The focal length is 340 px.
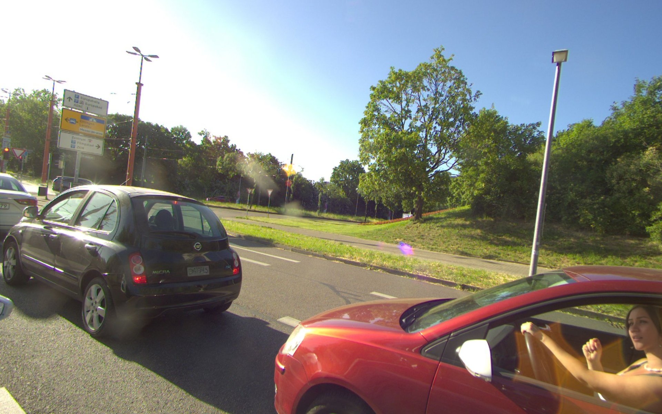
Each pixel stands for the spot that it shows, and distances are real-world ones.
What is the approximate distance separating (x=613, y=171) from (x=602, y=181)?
981mm

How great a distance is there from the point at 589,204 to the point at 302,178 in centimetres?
4960

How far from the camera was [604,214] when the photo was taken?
54.9 ft

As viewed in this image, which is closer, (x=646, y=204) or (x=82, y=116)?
(x=646, y=204)

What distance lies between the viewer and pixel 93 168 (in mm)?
65541

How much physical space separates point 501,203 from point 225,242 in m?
19.9

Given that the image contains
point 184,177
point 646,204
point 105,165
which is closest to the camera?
point 646,204

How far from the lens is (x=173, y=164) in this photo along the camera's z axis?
2519 inches

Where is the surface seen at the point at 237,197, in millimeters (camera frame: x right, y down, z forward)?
(-21077, -4040, 75163)

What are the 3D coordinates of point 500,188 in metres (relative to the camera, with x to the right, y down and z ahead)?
(9.93, -1.60, 20.05)

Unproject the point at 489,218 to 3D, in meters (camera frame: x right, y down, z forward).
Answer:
(9.75, 0.14, 21.09)

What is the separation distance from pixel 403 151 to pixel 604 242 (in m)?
10.5

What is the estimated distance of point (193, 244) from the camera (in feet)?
12.5

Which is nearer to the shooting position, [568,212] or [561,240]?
[561,240]

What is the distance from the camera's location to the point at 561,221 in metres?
18.5

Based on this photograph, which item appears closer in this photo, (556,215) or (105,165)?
(556,215)

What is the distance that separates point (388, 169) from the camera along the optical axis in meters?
21.2

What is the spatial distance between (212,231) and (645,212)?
19782mm

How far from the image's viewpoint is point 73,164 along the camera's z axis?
6045 cm

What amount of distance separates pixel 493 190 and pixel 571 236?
5.09 meters

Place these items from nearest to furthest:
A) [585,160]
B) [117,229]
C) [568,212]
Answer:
[117,229] → [568,212] → [585,160]

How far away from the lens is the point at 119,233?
3477mm

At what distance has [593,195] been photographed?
17.5 meters
